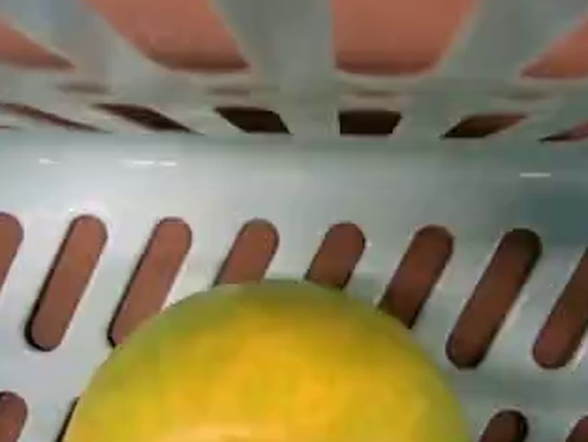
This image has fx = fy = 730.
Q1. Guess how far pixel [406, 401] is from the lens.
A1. 12.3 cm from the camera.

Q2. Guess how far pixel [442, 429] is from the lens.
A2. 12.5 cm from the camera.

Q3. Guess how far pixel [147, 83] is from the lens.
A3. 9.6 cm from the camera.

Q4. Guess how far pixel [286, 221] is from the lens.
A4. 18.3 cm from the camera.

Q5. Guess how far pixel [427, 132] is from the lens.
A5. 14.4 cm from the camera.

